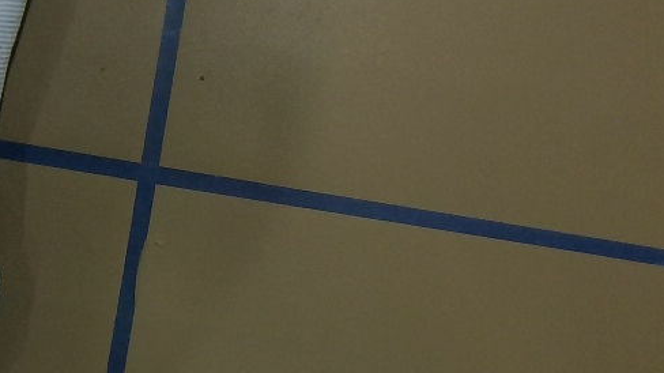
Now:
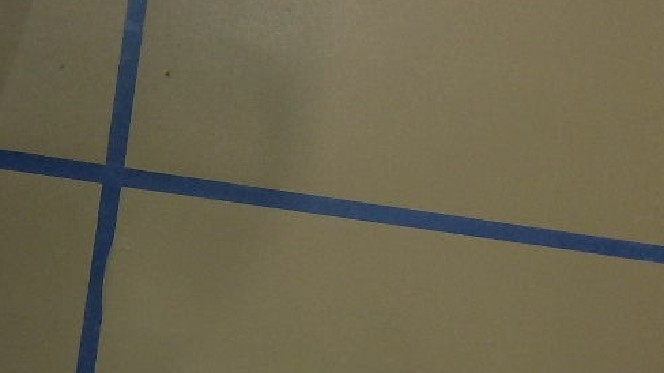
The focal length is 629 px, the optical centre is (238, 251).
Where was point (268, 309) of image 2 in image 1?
[293, 305]
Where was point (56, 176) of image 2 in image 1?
[94, 173]
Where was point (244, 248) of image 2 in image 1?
[271, 245]
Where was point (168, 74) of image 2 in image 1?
[202, 78]
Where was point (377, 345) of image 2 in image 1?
[397, 341]
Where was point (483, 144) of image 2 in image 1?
[502, 151]
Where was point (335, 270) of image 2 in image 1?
[358, 268]
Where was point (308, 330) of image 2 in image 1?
[331, 325]
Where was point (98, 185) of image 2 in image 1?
[134, 183]
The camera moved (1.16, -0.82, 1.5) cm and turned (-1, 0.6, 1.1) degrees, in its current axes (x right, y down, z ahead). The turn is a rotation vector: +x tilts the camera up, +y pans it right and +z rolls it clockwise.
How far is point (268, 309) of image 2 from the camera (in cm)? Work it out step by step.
Same point in image 1: (293, 305)
Lens distortion: small
Without the rotation = (293, 305) rotated by (1, -0.6, -1.1) degrees = (287, 293)
Disparity in x = 287 − 268 = 19 px
Pixels from centre = 287 − 238 = 49 px
Depth = (focal length × move right − pixels from centre × move ahead) / disparity = (629 × 1.16 − 49 × 1.5) / 19 = (729.64 − 73.5) / 19 = 656.14 / 19 = 34.5 cm
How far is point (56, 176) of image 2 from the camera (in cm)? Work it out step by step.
Same point in image 1: (94, 173)
Lens distortion: small
Without the rotation = (94, 173) rotated by (1, -0.6, -1.1) degrees = (85, 164)
Disparity in x = 85 − 56 = 29 px
Pixels from centre = 85 − 238 = -153 px
Depth = (focal length × move right − pixels from centre × move ahead) / disparity = (629 × 1.16 − (-153) × 1.5) / 29 = (729.64 − (-229.5)) / 29 = 959.14 / 29 = 33.1 cm
